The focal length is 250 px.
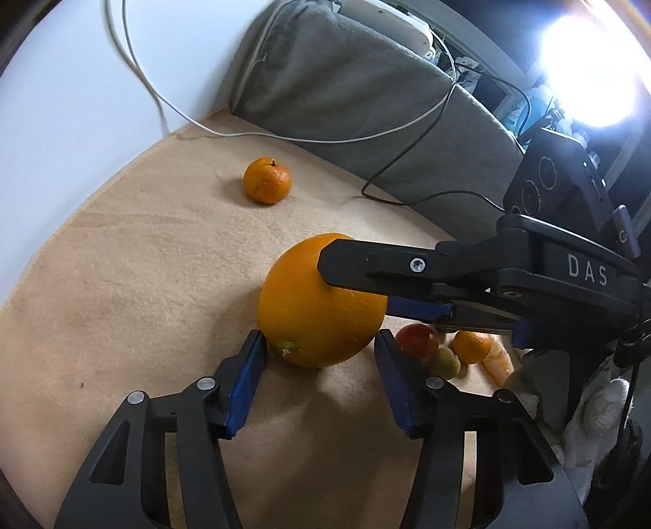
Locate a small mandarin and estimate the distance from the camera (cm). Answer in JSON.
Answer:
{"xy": [267, 180], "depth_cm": 18.2}

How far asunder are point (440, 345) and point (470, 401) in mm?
142

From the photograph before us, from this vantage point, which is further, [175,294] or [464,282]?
[175,294]

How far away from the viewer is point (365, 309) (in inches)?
3.90

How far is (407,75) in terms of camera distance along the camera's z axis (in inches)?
8.47

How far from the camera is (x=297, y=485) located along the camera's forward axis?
0.278ft

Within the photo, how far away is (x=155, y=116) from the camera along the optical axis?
0.148 meters

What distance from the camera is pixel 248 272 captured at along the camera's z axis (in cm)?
14.9

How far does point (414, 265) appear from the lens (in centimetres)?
6.8

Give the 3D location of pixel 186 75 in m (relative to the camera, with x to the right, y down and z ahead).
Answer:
(-0.121, -0.175, 0.149)

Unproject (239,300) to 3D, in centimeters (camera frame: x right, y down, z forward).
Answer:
(-4.5, 1.7, 13.5)

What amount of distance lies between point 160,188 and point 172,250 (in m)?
0.062

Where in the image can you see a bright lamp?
[590, 73]

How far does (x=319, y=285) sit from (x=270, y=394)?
2.44 inches

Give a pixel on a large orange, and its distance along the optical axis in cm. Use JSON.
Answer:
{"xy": [322, 301], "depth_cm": 9.2}

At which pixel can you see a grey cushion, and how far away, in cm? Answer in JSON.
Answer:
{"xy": [366, 90], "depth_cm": 23.9}

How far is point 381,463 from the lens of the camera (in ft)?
0.351

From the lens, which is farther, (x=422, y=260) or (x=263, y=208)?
(x=263, y=208)

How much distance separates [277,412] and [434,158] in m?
0.330

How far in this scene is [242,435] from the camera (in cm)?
9.1

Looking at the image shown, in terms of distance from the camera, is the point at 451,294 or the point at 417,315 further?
the point at 417,315
